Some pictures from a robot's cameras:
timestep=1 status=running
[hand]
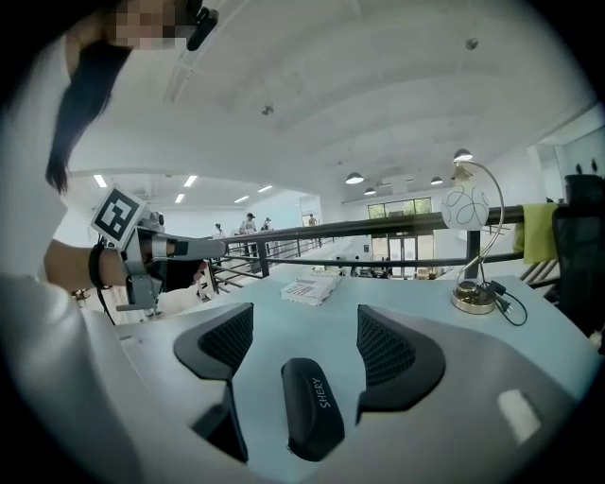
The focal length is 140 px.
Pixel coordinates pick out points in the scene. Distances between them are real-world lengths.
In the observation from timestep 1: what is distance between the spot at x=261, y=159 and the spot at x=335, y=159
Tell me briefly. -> Just about 2.75m.
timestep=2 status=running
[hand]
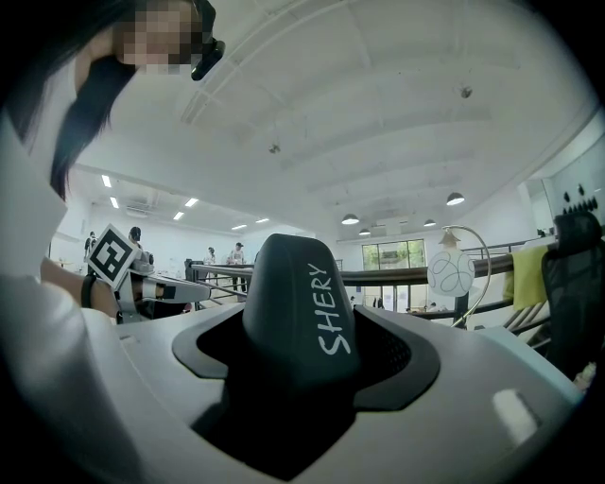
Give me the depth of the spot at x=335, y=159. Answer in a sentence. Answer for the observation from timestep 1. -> The camera is 4.57m from the spot at x=335, y=159.
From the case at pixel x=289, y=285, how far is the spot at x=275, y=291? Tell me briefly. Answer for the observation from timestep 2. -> Roughly 0.01m.
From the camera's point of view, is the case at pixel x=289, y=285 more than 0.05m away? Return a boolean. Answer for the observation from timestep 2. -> True
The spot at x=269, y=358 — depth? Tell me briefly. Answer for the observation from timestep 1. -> Depth: 0.24m.
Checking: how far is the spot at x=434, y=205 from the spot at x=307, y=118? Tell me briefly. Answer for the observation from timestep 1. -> Straight line: 5.63m.
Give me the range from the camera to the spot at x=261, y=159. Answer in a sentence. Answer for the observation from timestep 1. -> That's 3.01m.
